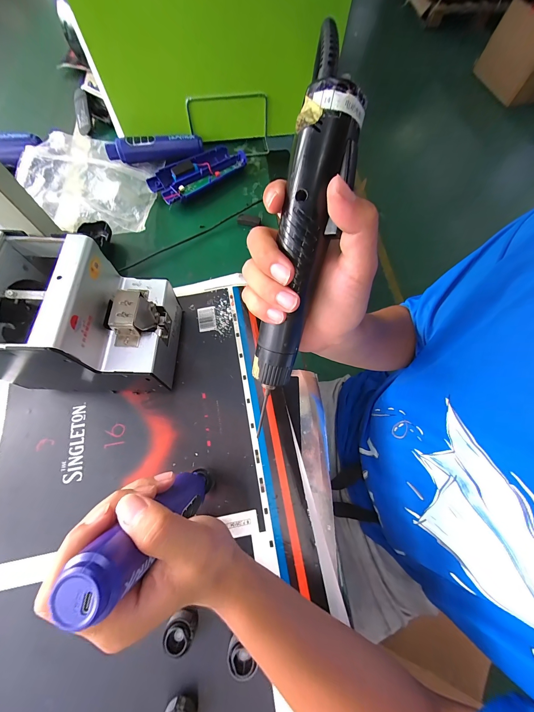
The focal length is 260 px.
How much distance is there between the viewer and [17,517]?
0.294 m

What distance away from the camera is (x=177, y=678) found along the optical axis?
10.14 inches

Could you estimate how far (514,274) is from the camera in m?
0.227

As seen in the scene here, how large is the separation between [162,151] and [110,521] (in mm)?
592

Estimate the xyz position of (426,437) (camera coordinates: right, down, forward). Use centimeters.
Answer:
(19.3, 9.9, 32.0)

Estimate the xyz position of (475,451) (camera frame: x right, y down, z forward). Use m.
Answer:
(0.197, 0.091, 0.250)

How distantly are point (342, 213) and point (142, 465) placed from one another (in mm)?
336

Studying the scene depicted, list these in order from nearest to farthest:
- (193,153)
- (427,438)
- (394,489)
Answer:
(427,438), (394,489), (193,153)

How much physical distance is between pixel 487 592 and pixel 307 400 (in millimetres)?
240

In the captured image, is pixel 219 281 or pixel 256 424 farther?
pixel 219 281

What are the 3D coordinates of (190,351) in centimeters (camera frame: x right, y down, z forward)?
(-11.0, -0.6, 37.7)

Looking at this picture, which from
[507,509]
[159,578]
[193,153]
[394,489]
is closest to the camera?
[159,578]

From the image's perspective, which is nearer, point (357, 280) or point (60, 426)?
point (357, 280)

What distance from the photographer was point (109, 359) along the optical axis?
0.933 ft

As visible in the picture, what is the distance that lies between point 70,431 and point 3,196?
0.977ft

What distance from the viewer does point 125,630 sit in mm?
146

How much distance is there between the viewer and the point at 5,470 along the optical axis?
12.35 inches

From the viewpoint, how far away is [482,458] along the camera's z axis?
0.802 feet

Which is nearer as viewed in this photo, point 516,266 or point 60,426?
point 516,266

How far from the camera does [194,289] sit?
1.348 ft

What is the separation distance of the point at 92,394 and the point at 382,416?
41.3 centimetres

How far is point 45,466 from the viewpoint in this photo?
31.8cm

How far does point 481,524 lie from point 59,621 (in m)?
0.325
